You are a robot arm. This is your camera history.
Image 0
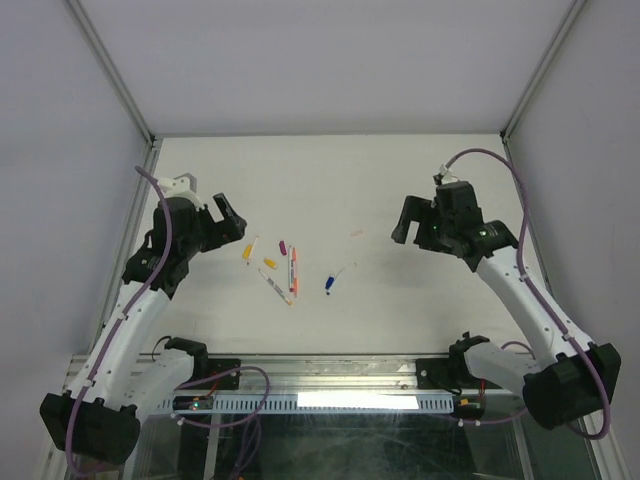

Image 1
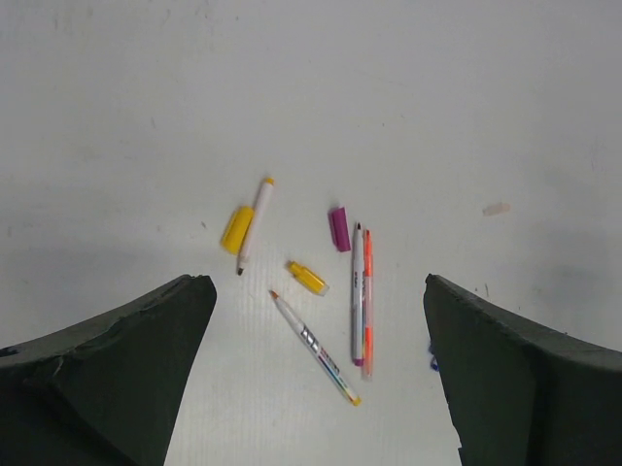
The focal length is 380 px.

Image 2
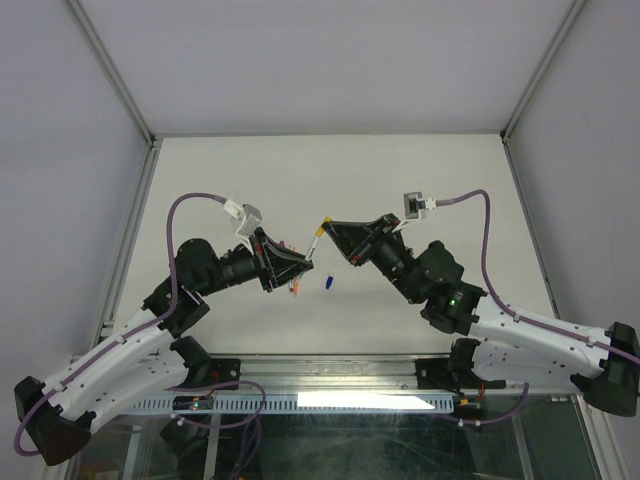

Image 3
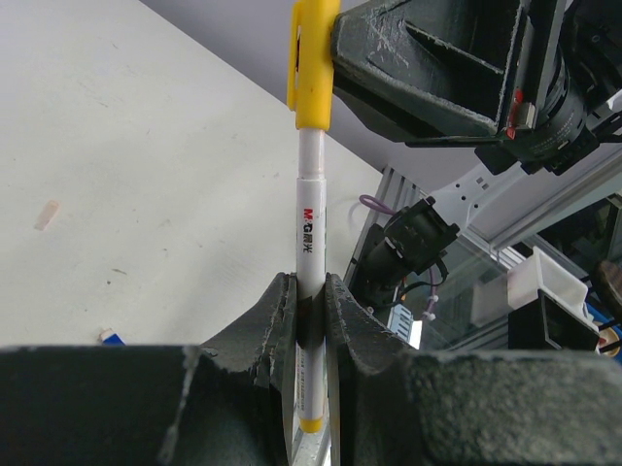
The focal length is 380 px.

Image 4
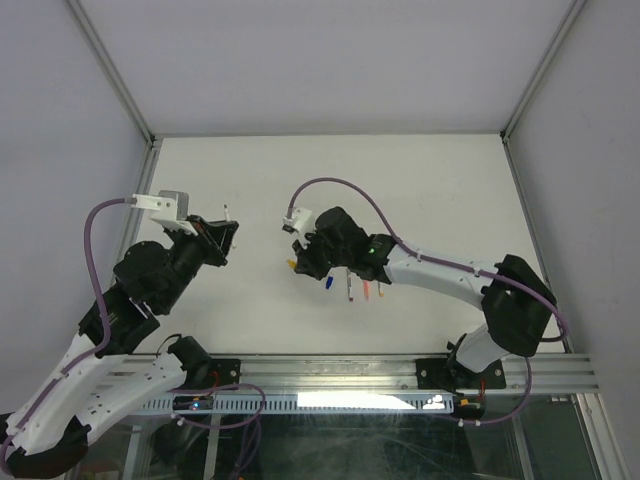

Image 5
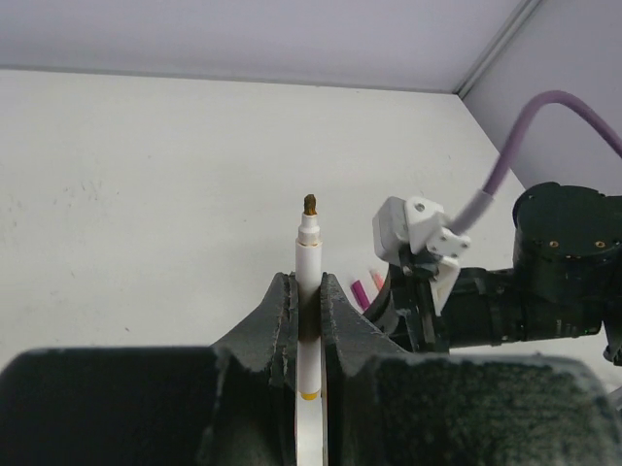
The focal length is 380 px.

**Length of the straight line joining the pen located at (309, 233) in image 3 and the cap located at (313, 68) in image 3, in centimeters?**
5.2cm

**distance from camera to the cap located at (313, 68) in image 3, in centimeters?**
11.7cm

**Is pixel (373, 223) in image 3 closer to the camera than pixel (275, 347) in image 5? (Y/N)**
N

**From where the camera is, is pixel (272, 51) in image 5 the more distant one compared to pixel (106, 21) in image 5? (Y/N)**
Y

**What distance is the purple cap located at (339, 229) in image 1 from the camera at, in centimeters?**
35.5cm

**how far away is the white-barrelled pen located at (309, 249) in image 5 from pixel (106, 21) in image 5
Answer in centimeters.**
61.6cm

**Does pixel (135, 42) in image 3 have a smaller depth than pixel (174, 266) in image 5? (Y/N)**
N

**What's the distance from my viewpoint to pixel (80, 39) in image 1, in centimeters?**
28.8cm

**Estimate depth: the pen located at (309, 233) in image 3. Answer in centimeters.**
12.6cm

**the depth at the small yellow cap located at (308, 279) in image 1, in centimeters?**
33.7cm

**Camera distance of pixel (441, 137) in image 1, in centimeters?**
42.1cm

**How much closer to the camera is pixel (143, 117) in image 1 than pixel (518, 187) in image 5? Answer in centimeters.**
51.9cm

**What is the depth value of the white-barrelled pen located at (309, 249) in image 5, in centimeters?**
12.3cm

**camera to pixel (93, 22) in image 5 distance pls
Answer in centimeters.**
54.8cm

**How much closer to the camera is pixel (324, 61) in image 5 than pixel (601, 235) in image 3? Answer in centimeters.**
178.7cm

